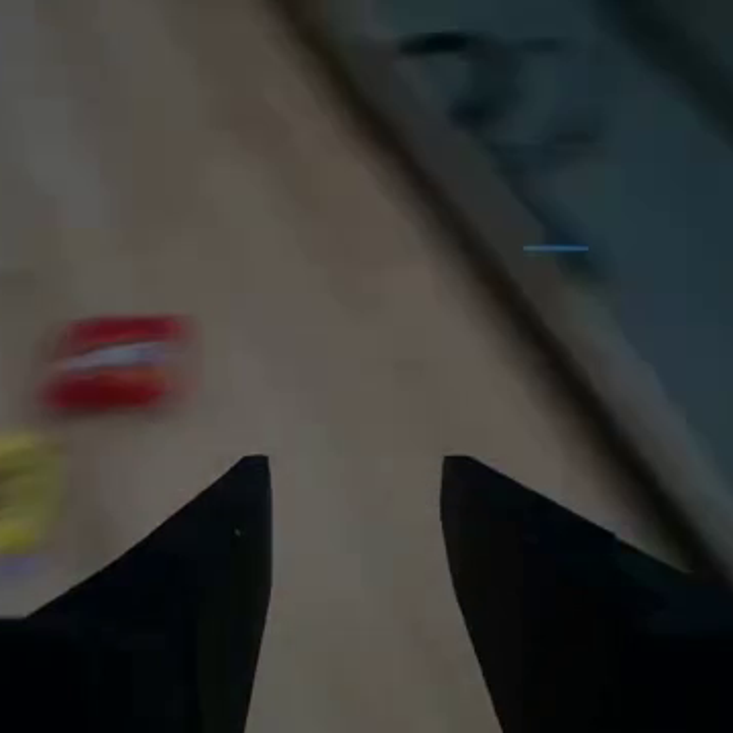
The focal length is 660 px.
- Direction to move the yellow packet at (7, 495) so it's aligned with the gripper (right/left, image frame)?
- Right.
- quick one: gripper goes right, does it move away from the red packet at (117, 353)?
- Yes.
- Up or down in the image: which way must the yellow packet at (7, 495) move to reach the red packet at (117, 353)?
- Up.
